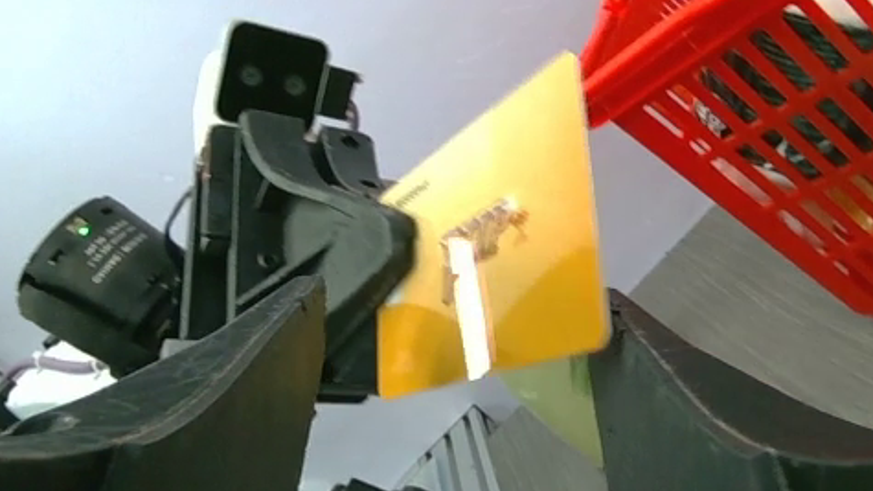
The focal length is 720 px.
**Question:** gripper to the tan credit card: go left or go right?
**Answer:** Right.

